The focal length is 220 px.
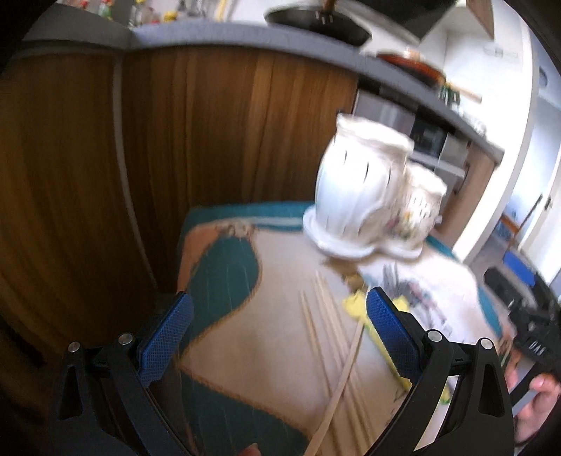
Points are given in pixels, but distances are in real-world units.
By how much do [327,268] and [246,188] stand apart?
28.6cm

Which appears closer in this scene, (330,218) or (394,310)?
(394,310)

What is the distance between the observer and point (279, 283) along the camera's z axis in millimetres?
212

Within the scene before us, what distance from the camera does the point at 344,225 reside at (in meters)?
0.219

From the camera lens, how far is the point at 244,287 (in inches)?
7.86

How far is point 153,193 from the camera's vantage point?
39.8 cm

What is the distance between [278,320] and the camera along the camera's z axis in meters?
0.179

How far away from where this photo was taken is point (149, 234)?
45.5 cm

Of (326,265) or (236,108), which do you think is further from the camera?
(236,108)

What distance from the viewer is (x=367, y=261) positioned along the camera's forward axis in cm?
26.0

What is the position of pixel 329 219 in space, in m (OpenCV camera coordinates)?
(0.052, -0.014, 0.229)

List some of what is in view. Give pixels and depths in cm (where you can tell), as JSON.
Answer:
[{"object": "printed cloth", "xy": [267, 351], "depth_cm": 15.4}, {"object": "white ceramic holder", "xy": [368, 196], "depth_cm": 19.0}, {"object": "yellow utensil", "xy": [361, 305]}]

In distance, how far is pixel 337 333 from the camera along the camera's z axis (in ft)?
0.578

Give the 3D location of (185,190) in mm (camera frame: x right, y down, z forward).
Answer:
(-200, -86, 418)

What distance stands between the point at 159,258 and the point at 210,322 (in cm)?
43.5

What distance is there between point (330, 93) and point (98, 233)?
492 millimetres

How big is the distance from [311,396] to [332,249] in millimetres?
156

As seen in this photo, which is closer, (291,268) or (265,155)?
(291,268)
